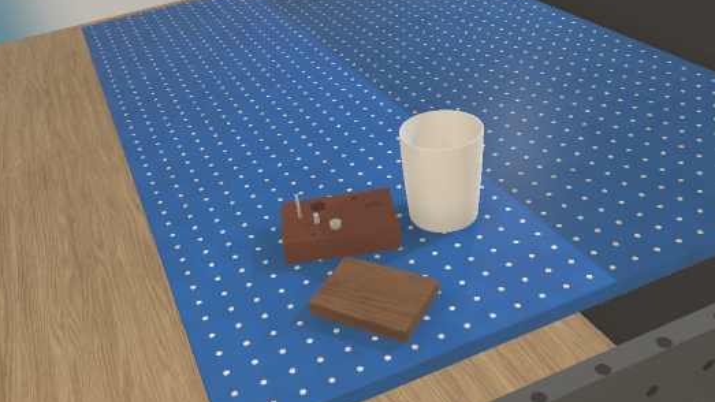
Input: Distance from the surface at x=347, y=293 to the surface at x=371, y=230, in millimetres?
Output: 118
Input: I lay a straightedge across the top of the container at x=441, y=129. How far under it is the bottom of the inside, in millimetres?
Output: 137
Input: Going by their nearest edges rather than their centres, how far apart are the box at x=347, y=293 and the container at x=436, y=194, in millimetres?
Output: 117
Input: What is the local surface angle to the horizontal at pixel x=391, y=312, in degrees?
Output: 0
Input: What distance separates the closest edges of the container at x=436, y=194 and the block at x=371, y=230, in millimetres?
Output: 22
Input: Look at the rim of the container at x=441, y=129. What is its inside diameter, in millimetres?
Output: 114
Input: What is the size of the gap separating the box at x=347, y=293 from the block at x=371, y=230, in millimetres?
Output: 26
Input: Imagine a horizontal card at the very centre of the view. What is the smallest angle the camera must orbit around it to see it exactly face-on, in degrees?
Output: 57
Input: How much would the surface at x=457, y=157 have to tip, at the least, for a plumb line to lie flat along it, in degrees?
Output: 1
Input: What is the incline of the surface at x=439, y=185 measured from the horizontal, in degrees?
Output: 87
